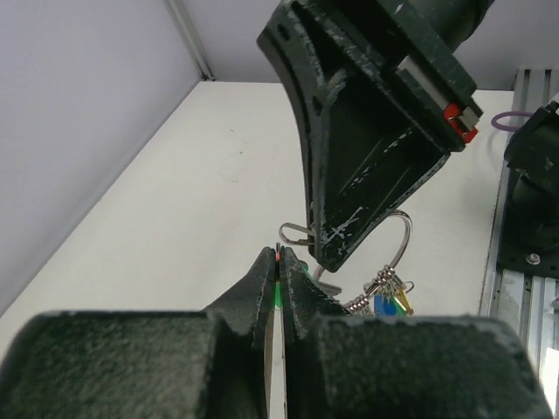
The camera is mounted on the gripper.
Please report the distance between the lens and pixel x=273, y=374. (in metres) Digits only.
0.094
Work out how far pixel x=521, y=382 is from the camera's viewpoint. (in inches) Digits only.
1.2
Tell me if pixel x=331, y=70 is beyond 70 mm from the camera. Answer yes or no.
Yes
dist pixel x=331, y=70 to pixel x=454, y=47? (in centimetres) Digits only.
6.3
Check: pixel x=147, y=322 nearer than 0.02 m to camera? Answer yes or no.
No
